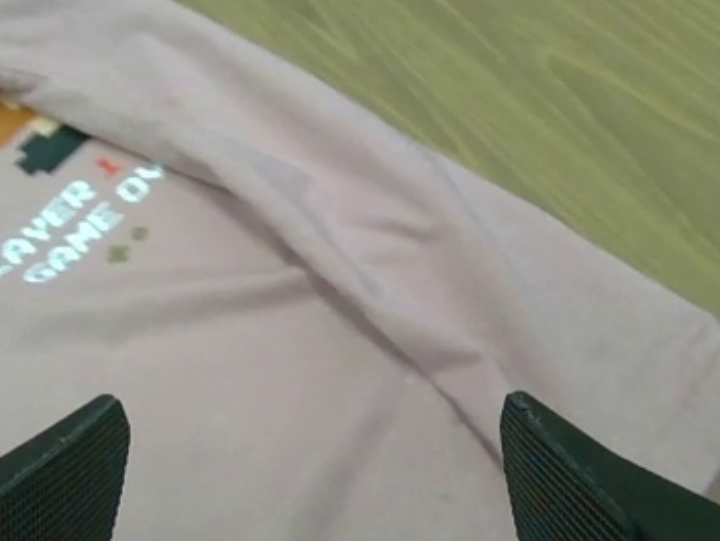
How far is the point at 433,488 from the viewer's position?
1.040 ft

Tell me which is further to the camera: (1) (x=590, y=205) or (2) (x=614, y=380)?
(1) (x=590, y=205)

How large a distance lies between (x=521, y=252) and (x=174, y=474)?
17.8 cm

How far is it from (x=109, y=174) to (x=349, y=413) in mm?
174

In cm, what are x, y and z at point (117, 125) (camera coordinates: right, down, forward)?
(-12.4, -7.4, 40.9)

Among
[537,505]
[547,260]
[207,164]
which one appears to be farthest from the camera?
[207,164]

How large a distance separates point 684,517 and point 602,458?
22mm

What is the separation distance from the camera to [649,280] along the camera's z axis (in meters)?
0.346

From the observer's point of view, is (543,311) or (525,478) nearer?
(525,478)

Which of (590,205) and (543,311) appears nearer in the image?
(543,311)

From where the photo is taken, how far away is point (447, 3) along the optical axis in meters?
0.433

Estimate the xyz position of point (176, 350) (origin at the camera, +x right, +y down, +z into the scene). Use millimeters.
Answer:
(-81, 35, 353)

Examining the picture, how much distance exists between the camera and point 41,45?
1.428 ft

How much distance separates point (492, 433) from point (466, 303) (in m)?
0.060

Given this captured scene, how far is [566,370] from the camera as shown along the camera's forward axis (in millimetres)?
334

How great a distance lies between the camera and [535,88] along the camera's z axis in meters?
0.403

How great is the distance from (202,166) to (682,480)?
0.839ft

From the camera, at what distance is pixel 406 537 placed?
309 millimetres

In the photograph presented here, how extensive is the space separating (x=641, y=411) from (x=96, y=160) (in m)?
0.282

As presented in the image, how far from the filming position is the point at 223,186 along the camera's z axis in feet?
1.273

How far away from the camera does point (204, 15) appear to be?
0.444 m

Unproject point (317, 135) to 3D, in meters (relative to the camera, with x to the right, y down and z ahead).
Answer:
(-0.021, -0.065, 0.393)

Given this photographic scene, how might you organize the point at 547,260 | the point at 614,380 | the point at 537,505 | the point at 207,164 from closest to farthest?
the point at 537,505
the point at 614,380
the point at 547,260
the point at 207,164
